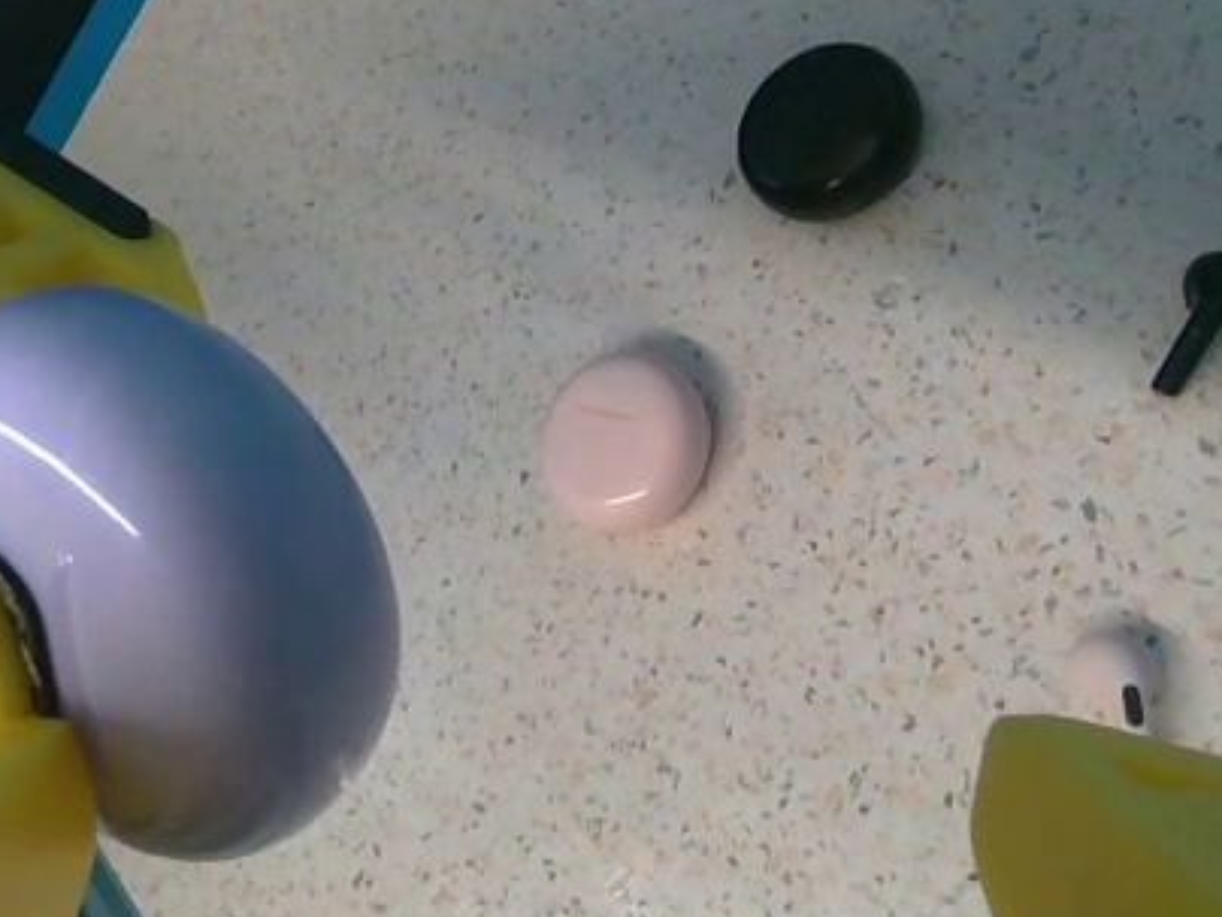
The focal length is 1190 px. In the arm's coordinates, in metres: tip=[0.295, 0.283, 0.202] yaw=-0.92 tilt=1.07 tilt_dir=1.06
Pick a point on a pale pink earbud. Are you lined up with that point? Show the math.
Pale pink earbud: pixel (1117, 670)
Spot straight below the gripper: (1104, 871)
Gap right in the picture ≈ 0.012 m
Gap up in the picture ≈ 0.035 m
Picture right, in the arm's axes = (cos(yaw), sin(yaw)) = (cos(-0.92), sin(-0.92)) = (0.606, -0.796)
Picture up, in the arm's axes = (-sin(yaw), cos(yaw)) = (0.796, 0.606)
Move = gap right · picture right + gap up · picture up = 0.012 · (0.606, -0.796) + 0.035 · (0.796, 0.606) = (0.035, 0.012) m
Target = tip + move = (0.295, 0.283) + (0.035, 0.012) = (0.330, 0.295) m
Distance to move = √(0.035² + 0.012²) = 0.037 m
Lined up (within 0.02 m)? 0.037 ≥ 0.02, so no
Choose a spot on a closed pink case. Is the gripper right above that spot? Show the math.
Closed pink case: pixel (630, 440)
Spot straight below the gripper: (1104, 871)
Gap right in the picture ≈ -0.090 m
Gap up in the picture ≈ 0.106 m
Picture right, in the arm's axes = (cos(yaw), sin(yaw)) = (cos(-0.92), sin(-0.92)) = (0.606, -0.796)
Picture up, in the arm's axes = (-sin(yaw), cos(yaw)) = (0.796, 0.606)
Move = gap right · picture right + gap up · picture up = -0.090 · (0.606, -0.796) + 0.106 · (0.796, 0.606) = (0.030, 0.136) m
Target = tip + move = (0.295, 0.283) + (0.030, 0.136) = (0.325, 0.419) m
Distance to move = √(0.030² + 0.136²) = 0.139 m
Lined up (within 0.02 m)? 0.139 ≥ 0.02, so no
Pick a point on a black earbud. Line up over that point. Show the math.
Black earbud: pixel (1205, 316)
Spot straight below the gripper: (1104, 871)
Gap right in the picture ≈ 0.045 m
Gap up in the picture ≈ 0.103 m
Picture right, in the arm's axes = (cos(yaw), sin(yaw)) = (cos(-0.92), sin(-0.92)) = (0.606, -0.796)
Picture up, in the arm's axes = (-sin(yaw), cos(yaw)) = (0.796, 0.606)
Move = gap right · picture right + gap up · picture up = 0.045 · (0.606, -0.796) + 0.103 · (0.796, 0.606) = (0.109, 0.027) m
Target = tip + move = (0.295, 0.283) + (0.109, 0.027) = (0.404, 0.310) m
Distance to move = √(0.109² + 0.027²) = 0.112 m
Lined up already (within 0.02 m)? 0.112 ≥ 0.02, so no
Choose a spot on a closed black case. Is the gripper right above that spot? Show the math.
Closed black case: pixel (830, 131)
Spot straight below the gripper: (1104, 871)
Gap right in the picture ≈ -0.024 m
Gap up in the picture ≈ 0.174 m
Picture right, in the arm's axes = (cos(yaw), sin(yaw)) = (cos(-0.92), sin(-0.92)) = (0.606, -0.796)
Picture up, in the arm's axes = (-sin(yaw), cos(yaw)) = (0.796, 0.606)
Move = gap right · picture right + gap up · picture up = -0.024 · (0.606, -0.796) + 0.174 · (0.796, 0.606) = (0.124, 0.125) m
Target = tip + move = (0.295, 0.283) + (0.124, 0.125) = (0.419, 0.408) m
Distance to move = √(0.124² + 0.125²) = 0.176 m
Lined up (within 0.02 m)? 0.176 ≥ 0.02, so no
